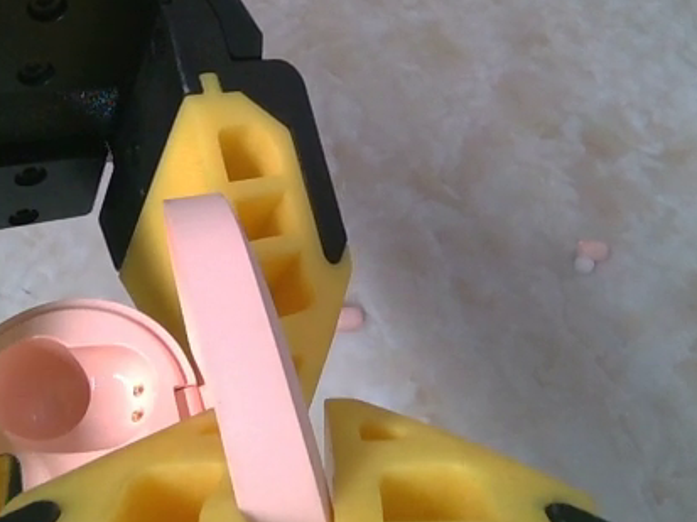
Operator: Panning which way, left or right, would be a mistake if you want the open pink charging case at x=49, y=391 centred in the shot?
Robot: right
Operator: With the picture turned half a revolution, where would the gripper lie relative to the pale pink earbud at x=589, y=255, right or left?
Robot: right
